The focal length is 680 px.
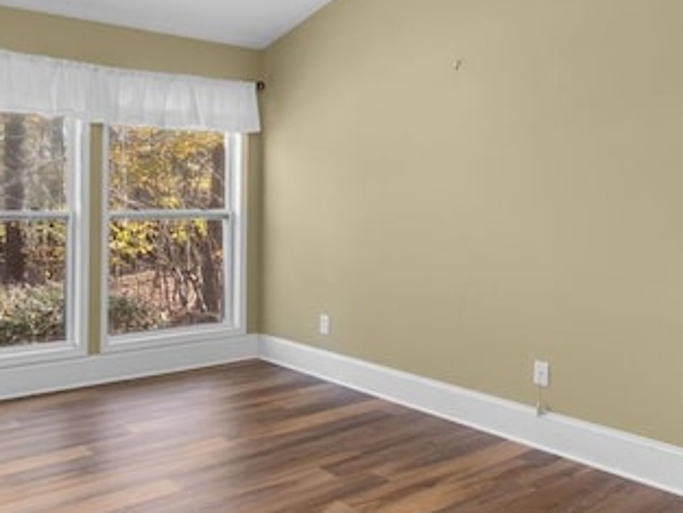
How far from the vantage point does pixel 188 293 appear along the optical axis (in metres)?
5.01

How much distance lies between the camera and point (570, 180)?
348 centimetres

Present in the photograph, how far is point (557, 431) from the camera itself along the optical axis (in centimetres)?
356

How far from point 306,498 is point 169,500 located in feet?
1.84

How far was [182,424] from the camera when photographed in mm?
3698

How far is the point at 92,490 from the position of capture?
112 inches

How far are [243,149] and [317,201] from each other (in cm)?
79

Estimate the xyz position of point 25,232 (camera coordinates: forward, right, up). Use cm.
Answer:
(410, -200, 15)

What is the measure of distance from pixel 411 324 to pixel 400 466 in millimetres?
1089

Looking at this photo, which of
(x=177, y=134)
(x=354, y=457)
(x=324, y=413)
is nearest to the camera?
(x=354, y=457)

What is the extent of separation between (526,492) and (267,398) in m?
1.71

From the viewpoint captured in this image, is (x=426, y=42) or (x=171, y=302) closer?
(x=426, y=42)

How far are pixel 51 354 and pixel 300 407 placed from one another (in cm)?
161

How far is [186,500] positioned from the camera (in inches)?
110

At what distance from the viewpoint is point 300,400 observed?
4266 mm

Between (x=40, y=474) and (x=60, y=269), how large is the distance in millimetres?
1679

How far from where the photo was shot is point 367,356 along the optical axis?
14.8 feet

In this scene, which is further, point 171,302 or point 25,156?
point 171,302

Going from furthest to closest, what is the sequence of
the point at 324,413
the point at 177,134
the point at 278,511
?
1. the point at 177,134
2. the point at 324,413
3. the point at 278,511

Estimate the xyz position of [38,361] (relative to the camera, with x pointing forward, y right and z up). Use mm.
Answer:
(4148, -1908, -656)

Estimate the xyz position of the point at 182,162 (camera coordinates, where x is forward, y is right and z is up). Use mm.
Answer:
(4883, -1180, 691)

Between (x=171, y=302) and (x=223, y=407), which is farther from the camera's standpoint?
(x=171, y=302)

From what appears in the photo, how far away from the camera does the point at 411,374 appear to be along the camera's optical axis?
13.9 ft
